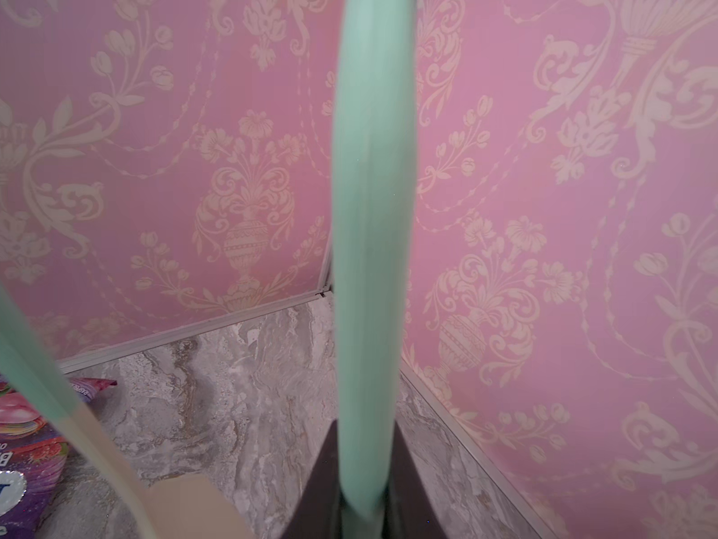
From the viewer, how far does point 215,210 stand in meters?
0.479

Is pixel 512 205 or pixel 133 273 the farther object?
pixel 133 273

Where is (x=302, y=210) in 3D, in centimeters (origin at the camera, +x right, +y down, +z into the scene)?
(-10.8, -10.7, 58.5)

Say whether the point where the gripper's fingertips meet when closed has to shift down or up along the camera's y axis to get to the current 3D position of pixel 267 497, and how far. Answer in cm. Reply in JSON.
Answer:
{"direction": "down", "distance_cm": 20.0}

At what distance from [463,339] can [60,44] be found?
0.589 m

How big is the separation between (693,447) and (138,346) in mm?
731

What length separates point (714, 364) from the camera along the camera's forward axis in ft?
0.925

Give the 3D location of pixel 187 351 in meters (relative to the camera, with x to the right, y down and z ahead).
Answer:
(-0.266, 0.119, 0.473)

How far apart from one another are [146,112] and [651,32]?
53.6 centimetres

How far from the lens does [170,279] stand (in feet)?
1.627

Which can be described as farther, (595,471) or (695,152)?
(595,471)

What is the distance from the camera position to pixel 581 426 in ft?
1.235

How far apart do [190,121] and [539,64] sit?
1.425ft

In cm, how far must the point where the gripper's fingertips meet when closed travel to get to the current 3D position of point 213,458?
37.1

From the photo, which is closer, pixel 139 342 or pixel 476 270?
pixel 476 270

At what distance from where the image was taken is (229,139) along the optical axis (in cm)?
43.1

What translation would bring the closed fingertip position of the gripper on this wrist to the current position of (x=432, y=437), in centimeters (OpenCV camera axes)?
(11.4, 19.4, 37.8)

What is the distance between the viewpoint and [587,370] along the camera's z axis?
0.363 meters

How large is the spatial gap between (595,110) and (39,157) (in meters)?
0.601

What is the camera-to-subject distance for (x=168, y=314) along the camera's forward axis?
0.530 metres

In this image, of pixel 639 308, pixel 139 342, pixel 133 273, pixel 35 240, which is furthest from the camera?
pixel 139 342

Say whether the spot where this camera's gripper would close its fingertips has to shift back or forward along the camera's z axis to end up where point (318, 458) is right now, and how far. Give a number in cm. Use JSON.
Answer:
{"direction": "back", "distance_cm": 1.7}

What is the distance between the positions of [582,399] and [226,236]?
557mm

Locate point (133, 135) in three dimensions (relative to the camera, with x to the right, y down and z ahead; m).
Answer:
(-0.273, -0.151, 0.365)

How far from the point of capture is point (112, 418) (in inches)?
14.89

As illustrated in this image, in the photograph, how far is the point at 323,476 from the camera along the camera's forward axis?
0.071 meters

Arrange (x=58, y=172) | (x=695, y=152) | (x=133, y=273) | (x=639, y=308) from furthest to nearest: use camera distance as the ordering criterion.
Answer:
(x=133, y=273) > (x=58, y=172) > (x=639, y=308) > (x=695, y=152)
